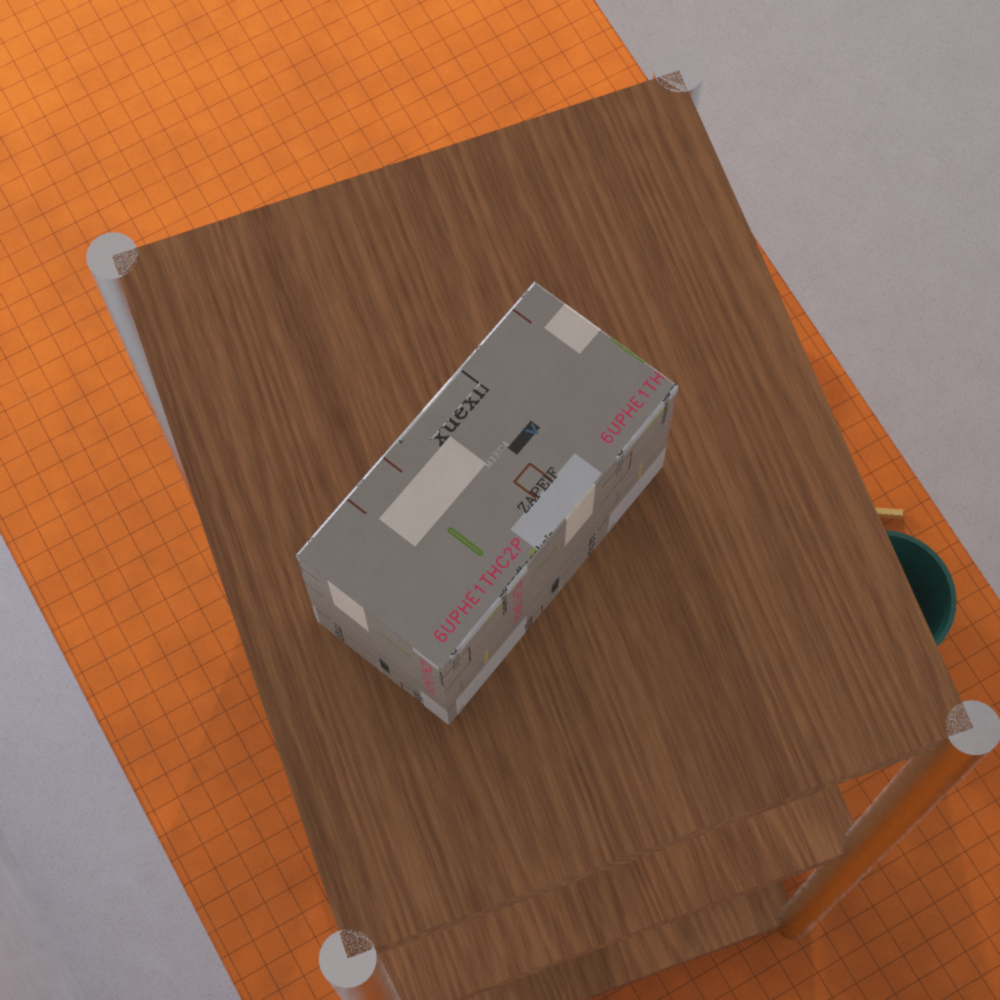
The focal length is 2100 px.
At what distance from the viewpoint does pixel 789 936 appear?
121.1 centimetres

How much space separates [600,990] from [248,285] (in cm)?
55.7

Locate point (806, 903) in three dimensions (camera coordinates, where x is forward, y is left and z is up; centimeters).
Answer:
(111.0, -16.2, -21.4)

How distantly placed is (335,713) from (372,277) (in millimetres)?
171

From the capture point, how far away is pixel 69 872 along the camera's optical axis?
1.91m

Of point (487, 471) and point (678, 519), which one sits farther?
point (678, 519)

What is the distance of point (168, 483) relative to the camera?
1316 millimetres

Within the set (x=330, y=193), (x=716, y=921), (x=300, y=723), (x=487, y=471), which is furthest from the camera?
(x=716, y=921)

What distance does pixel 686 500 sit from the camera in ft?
2.53

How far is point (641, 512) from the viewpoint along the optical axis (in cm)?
77.0

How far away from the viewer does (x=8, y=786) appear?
194.0 cm

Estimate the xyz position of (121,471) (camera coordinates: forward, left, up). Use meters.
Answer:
(1.319, 0.238, 0.018)

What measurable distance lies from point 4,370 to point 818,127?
108.4 cm

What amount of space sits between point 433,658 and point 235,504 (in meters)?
0.14

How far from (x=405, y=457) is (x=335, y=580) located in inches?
1.88

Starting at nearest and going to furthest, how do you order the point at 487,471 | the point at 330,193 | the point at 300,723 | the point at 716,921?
the point at 487,471
the point at 300,723
the point at 330,193
the point at 716,921

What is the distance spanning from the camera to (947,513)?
2.02 metres

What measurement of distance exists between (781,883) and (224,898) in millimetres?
326

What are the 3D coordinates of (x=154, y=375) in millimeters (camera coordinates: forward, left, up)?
(789, 130, 47)

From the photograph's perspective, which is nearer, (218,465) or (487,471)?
(487,471)

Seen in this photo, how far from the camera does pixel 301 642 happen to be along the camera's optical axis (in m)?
0.76

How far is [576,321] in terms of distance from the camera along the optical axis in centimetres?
70.8
